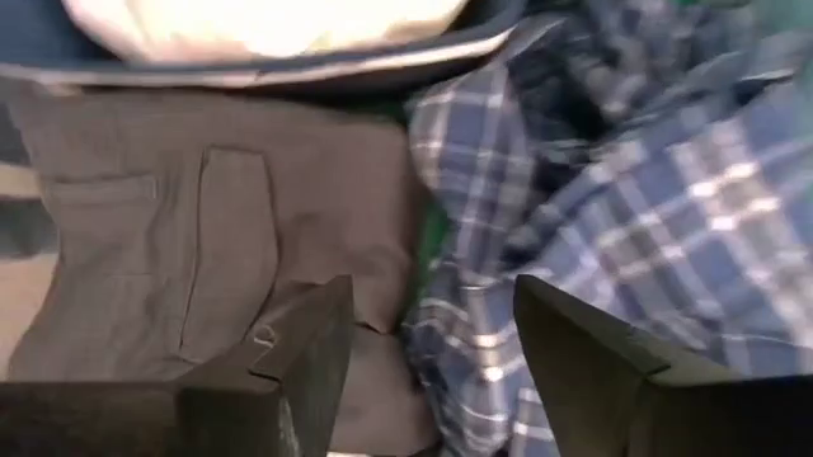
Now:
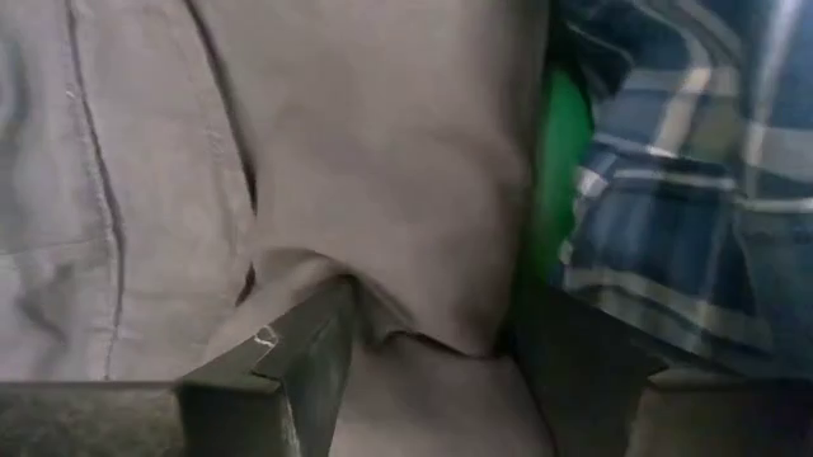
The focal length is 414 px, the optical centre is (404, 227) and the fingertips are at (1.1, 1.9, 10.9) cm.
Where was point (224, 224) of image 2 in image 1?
[262, 264]
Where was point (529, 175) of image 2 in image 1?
[412, 262]
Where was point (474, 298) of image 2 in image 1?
[386, 308]
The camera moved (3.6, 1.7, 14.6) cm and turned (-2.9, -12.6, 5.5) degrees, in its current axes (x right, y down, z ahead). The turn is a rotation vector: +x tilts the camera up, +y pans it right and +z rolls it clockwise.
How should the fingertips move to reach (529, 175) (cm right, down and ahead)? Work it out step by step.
Same point in image 1: (412, 262)
Lens distortion: small
With the camera's turn undone = (412, 262) rotated by (2.9, 12.6, -5.5) degrees = (507, 236)
Shift in y = 236 - 175 = 61 px
Pixels from centre = 236 - 227 = 9 px
Depth = (focal length · move down - pixels from centre · move ahead) / shift = (414 · 1.7 - 9 · 14.6) / 61 = (703.8 - 131.4) / 61 = 572.4 / 61 = 9.4 cm
Right of the camera = (x - centre x) · depth / focal length = (529 - 404) · 9.4 / 414 = 2.8 cm
Down from the camera = (y - centre y) · depth / focal length = (175 - 227) · 9.4 / 414 = -1.2 cm
Offset = (right, down, depth) - fingertips = (2.8, -1.2, 9.4) - (1.1, 1.9, 10.9) = (1.7, -3.1, -1.5) cm
Between the fingers? no
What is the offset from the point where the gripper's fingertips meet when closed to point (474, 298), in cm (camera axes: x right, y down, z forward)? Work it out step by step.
Same point in image 1: (386, 308)
Lens distortion: small, but the parallax is too slight for a reliable depth
Depth by eye ≈ 10.0 cm
Right of the camera = (x - centre x) · depth / focal length = (474 - 404) · 10.0 / 414 = 1.7 cm
Down from the camera = (y - centre y) · depth / focal length = (298 - 227) · 10.0 / 414 = 1.7 cm
Offset = (right, down, depth) - fingertips = (1.7, 1.7, 10.0) - (1.1, 1.9, 10.9) = (0.6, -0.2, -0.9) cm
Between the fingers? yes
